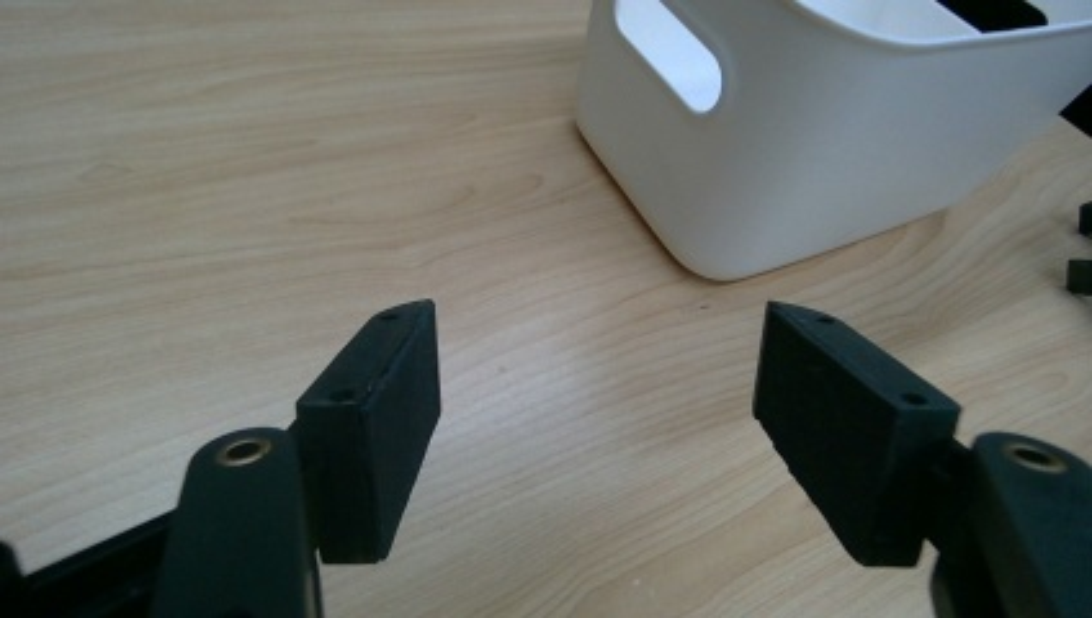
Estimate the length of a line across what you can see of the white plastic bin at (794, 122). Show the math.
True span ≈ 25.0 cm
Edge pixels: (588, 140), (1026, 140)
Apparent span = 1026 − 588 = 438 px
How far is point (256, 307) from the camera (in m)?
0.253
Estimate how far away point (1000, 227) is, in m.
0.394
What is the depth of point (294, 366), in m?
0.240
